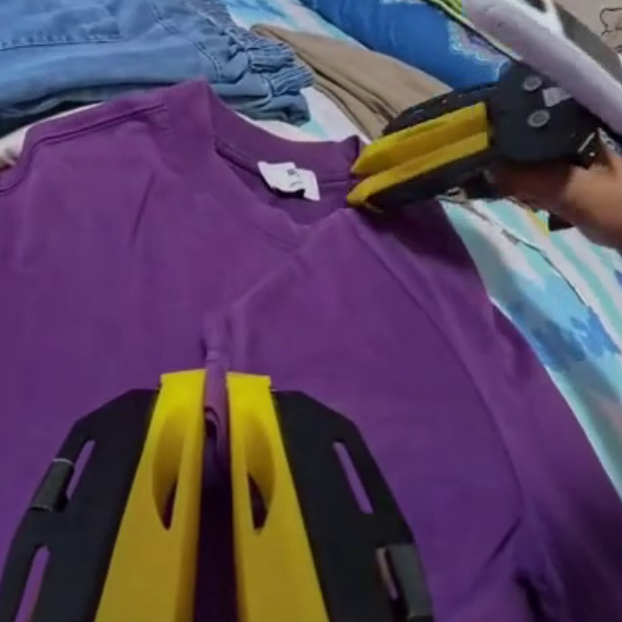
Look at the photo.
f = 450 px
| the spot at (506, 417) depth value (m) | 0.281 |
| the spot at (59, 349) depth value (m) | 0.171 |
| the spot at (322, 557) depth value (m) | 0.071 |
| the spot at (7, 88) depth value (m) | 0.195 |
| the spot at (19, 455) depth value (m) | 0.136 |
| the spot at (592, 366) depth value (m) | 0.425 |
